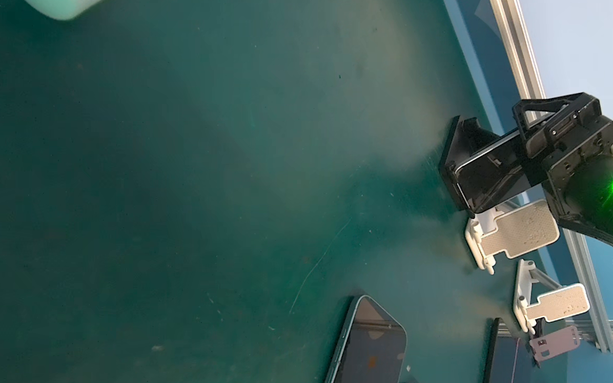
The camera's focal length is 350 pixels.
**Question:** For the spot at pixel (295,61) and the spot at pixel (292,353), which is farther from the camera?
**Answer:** the spot at pixel (295,61)

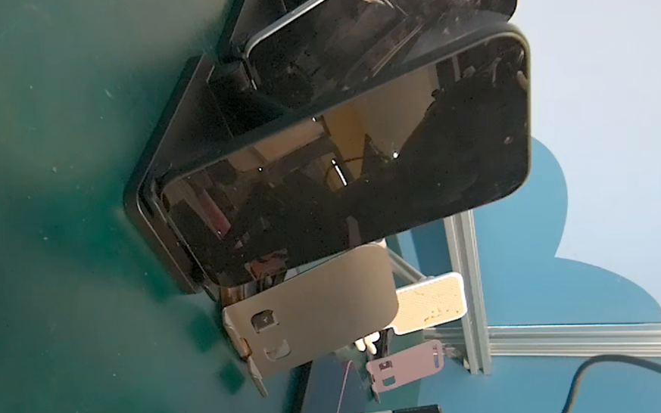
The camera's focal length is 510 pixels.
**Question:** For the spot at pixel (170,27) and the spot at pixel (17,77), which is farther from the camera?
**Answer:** the spot at pixel (170,27)

